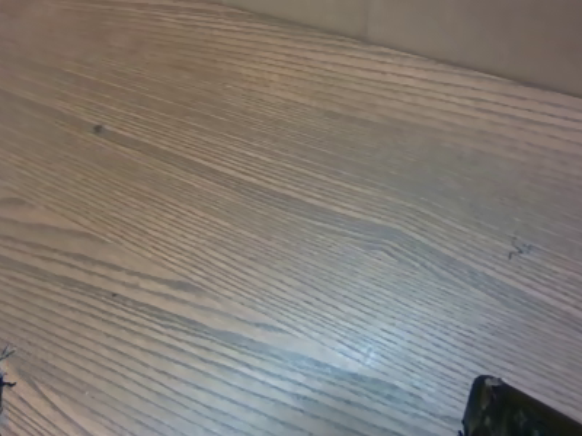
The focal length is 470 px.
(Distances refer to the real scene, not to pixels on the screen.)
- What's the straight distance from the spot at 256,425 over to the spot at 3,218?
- 0.284 metres
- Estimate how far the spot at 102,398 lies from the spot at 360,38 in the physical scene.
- 0.365 metres
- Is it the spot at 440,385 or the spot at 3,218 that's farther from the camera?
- The spot at 3,218
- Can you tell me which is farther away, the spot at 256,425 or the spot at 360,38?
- The spot at 360,38
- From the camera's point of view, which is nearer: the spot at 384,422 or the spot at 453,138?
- The spot at 384,422
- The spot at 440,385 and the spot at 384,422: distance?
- 0.043 metres
